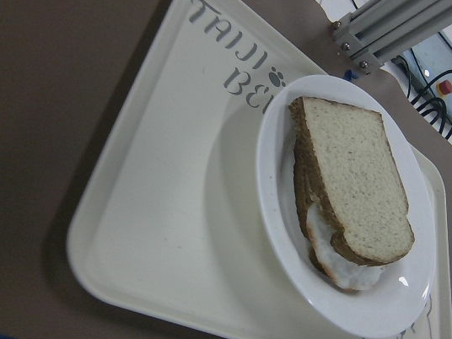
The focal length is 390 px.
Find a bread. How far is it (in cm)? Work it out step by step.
Location: (345, 170)
Opposite edges: (333, 102), (363, 264)
Span in the image = sqrt((363 - 333)^2 + (264 - 102)^2) = 165 px
Actual span ≈ 13.2 cm
Depth = focal length * actual span / span in the image = 390 * 13.2 / 165 = 31.2 cm
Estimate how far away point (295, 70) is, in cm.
34.4
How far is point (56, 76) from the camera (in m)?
0.219
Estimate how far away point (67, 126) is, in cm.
21.3
